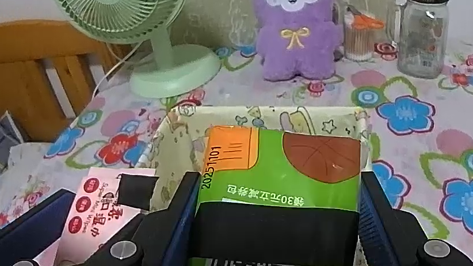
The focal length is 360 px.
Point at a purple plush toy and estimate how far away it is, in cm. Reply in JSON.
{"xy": [299, 35], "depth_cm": 54.5}
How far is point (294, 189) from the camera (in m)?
0.102
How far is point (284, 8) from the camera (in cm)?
55.0
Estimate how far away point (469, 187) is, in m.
0.343
